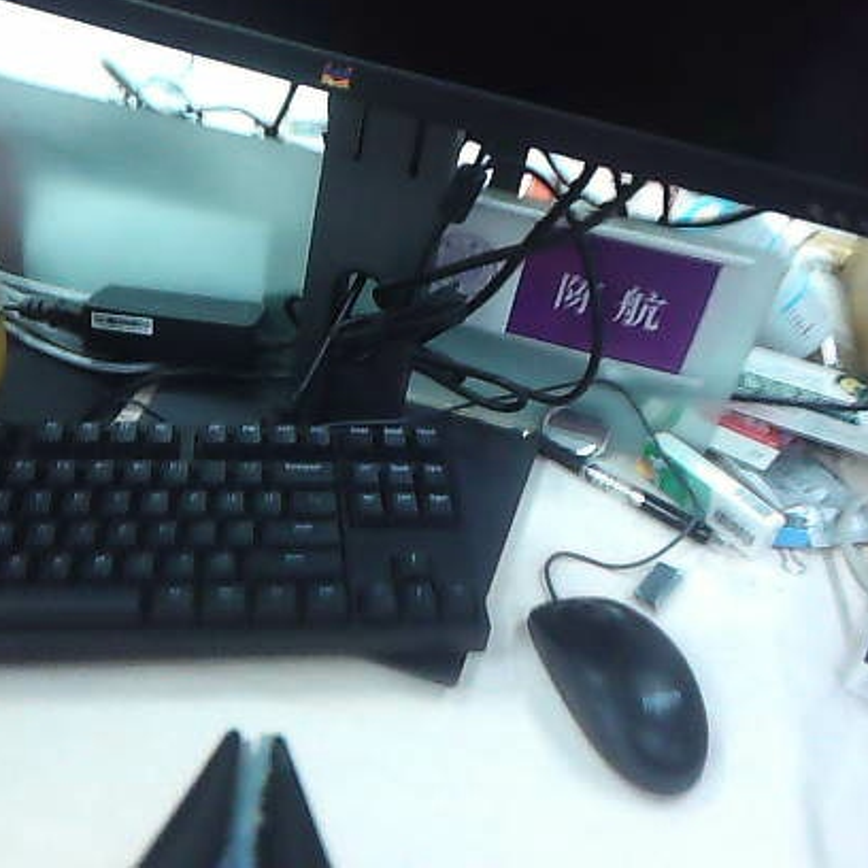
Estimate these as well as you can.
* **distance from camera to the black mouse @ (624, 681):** 46.0 cm
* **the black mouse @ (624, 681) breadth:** 6.0 cm
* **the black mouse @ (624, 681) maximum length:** 10.1 cm
